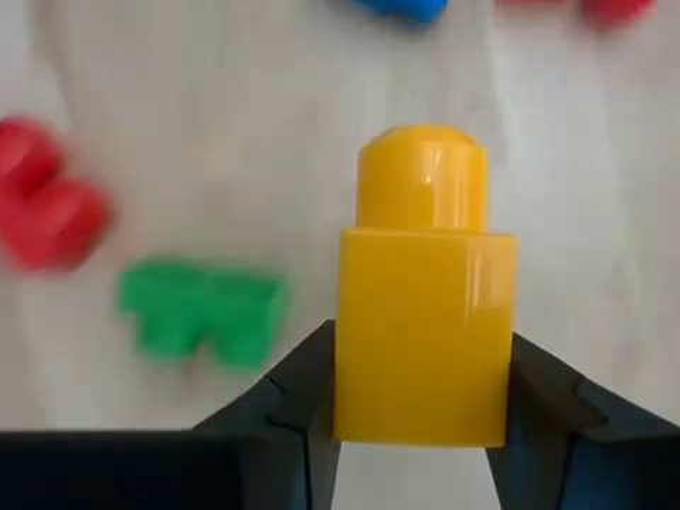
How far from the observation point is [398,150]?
3.38 inches

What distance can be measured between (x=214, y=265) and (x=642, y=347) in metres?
0.194

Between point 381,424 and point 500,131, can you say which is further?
point 500,131

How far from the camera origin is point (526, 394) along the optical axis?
0.072 meters

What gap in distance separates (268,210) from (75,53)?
0.113 m

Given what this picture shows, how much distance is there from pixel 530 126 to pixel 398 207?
0.140 metres

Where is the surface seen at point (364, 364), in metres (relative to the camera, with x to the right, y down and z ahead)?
(0.004, 0.019, 0.080)

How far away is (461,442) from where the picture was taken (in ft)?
0.257

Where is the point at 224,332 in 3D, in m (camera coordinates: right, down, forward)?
(-0.045, 0.030, 0.182)

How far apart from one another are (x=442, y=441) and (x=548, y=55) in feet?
0.595

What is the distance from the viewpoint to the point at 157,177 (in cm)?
21.2

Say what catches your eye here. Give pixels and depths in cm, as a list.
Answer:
- small yellow block (427, 284): 7.9 cm

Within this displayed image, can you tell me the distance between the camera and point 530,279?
198mm

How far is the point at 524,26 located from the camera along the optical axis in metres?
0.195

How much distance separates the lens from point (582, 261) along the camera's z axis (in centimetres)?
19.6

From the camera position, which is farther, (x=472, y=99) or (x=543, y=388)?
(x=472, y=99)

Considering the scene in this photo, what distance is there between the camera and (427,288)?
0.259ft

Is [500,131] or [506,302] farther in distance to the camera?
[500,131]
